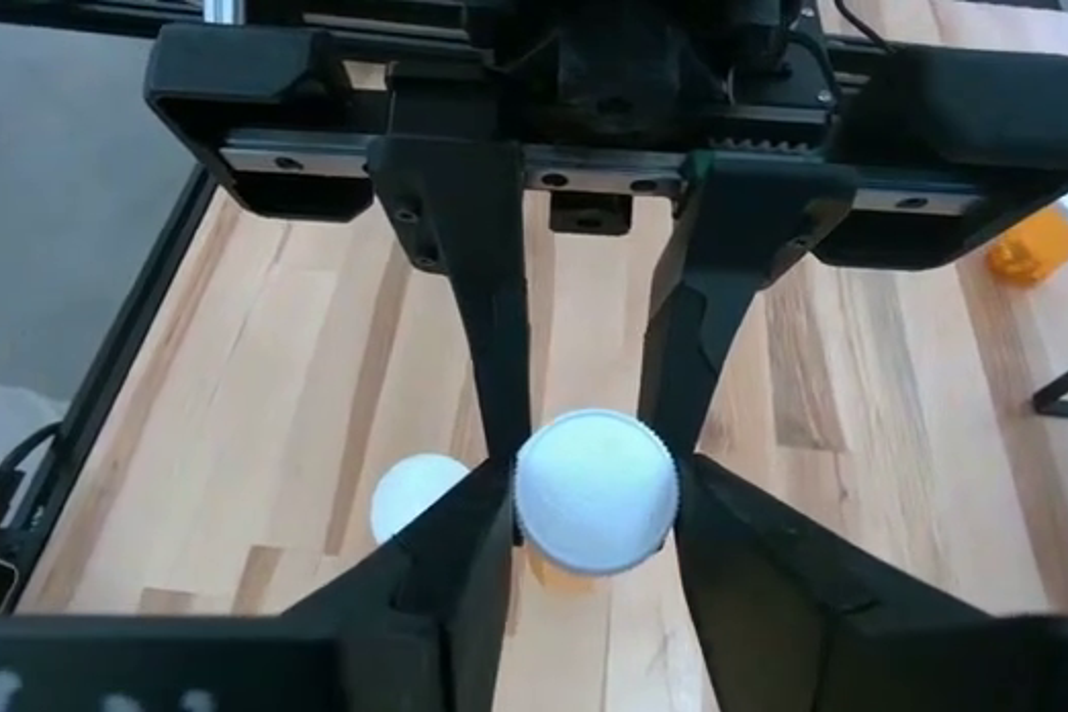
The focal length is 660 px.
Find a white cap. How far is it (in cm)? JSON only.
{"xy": [596, 492], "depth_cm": 10.3}
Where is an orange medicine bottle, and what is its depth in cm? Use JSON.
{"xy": [1046, 238], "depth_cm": 40.2}
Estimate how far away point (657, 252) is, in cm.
43.1
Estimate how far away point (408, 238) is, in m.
0.150
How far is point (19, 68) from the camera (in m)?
1.689
